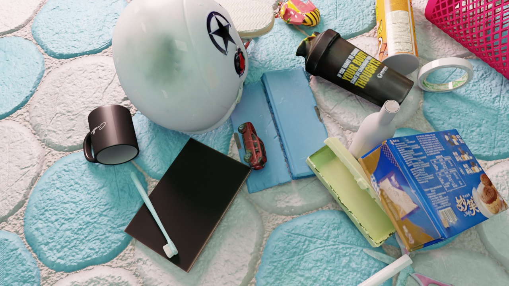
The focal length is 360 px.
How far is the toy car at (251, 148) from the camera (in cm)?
66.0
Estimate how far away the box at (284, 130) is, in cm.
69.7
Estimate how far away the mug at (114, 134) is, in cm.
68.8
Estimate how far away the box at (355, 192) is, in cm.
61.2
